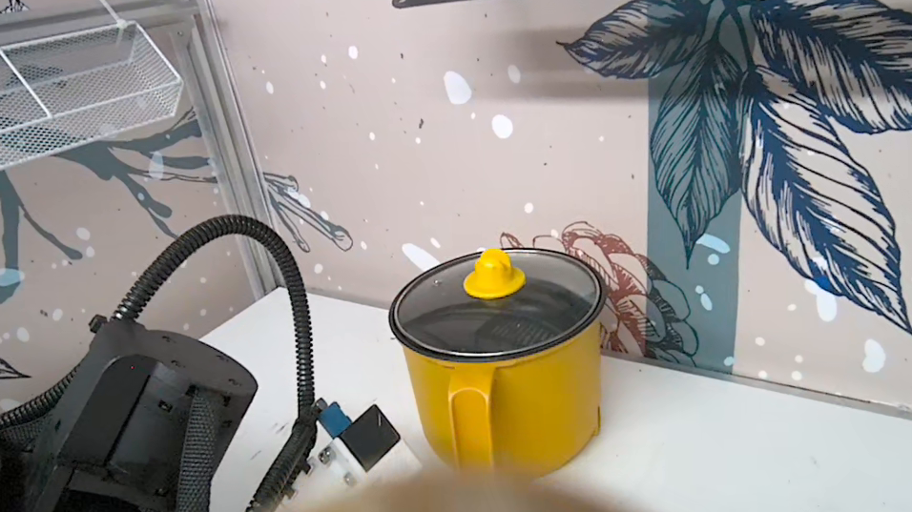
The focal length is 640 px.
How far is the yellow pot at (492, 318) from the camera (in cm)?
49.1
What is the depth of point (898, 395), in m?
0.56
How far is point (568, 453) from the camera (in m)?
0.52
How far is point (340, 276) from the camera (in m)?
0.88
